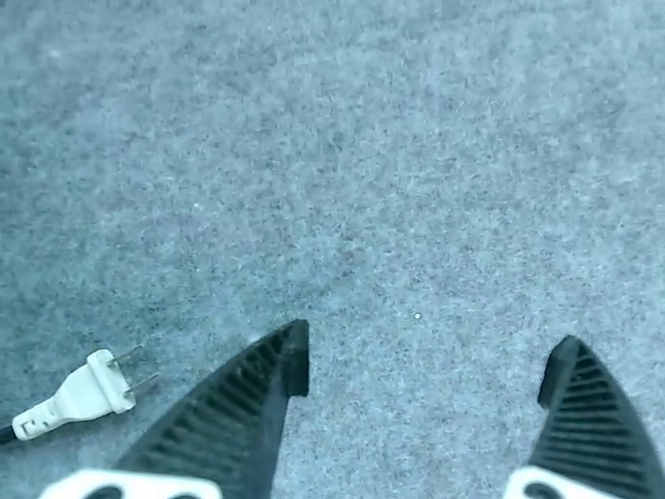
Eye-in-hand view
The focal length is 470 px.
what depth is the spot at x=38, y=306 at
Give it in centimeters.
17.8
In this picture, how far from the camera is the spot at x=637, y=399? Give it in centimeters.
19.5
How far from the camera would you say the spot at x=84, y=19 is? Give it in centimeters.
19.1
Say how far the spot at x=30, y=285 is from the spot at x=38, y=306. Give it in centimeters.
0.9
How far into the scene is the spot at x=525, y=160, counting from the camera? Give it in centimeters.
20.1
Looking at this photo, what's the depth of the spot at x=30, y=285? Give it in centimeters.
17.8
